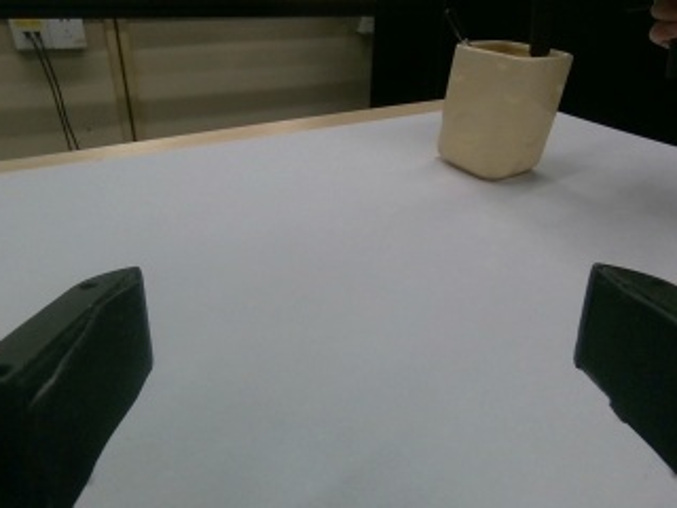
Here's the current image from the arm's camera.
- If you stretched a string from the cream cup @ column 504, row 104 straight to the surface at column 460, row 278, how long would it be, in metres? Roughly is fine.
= 0.18
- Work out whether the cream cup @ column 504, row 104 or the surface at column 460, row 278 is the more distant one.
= cream cup @ column 504, row 104
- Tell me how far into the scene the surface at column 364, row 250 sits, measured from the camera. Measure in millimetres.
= 318
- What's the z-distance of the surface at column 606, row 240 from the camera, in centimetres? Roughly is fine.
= 36
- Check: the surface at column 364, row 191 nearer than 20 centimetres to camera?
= No.
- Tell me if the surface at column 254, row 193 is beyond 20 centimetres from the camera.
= Yes.
